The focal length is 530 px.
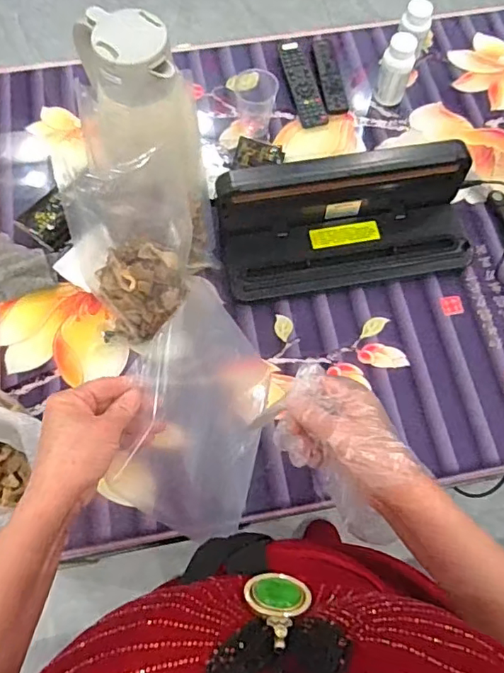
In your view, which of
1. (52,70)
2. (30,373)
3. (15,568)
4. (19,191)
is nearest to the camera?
(15,568)

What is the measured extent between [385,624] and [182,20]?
6.860ft

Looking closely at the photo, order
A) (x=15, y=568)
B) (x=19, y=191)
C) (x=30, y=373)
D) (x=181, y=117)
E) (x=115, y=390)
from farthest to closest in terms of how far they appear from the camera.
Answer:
(x=19, y=191), (x=30, y=373), (x=181, y=117), (x=115, y=390), (x=15, y=568)

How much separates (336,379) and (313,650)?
0.25 metres

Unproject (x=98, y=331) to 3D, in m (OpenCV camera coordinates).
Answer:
(-0.208, -0.006, 0.725)

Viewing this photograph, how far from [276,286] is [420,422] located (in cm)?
26.4

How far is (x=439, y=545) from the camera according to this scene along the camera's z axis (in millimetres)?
397

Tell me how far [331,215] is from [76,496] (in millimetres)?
533

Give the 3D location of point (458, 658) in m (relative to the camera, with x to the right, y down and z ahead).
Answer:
(0.088, 0.138, 0.229)

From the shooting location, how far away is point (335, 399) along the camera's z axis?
44.8 centimetres

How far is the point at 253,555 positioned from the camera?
414mm

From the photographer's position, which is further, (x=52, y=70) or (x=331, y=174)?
(x=52, y=70)

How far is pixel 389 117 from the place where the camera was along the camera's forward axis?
2.827 ft

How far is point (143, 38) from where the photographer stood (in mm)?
574

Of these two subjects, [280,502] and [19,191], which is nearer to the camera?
[280,502]

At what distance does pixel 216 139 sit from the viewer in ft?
2.78

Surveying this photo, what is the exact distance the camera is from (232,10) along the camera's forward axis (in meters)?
1.88

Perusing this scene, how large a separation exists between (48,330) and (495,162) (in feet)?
2.37

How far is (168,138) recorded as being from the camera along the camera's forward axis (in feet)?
2.12

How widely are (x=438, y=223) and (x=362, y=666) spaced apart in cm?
67.4

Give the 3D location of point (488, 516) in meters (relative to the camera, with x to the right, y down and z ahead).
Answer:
(0.565, 0.428, 1.276)

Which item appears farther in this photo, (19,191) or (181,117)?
(19,191)

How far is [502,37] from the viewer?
0.93 meters
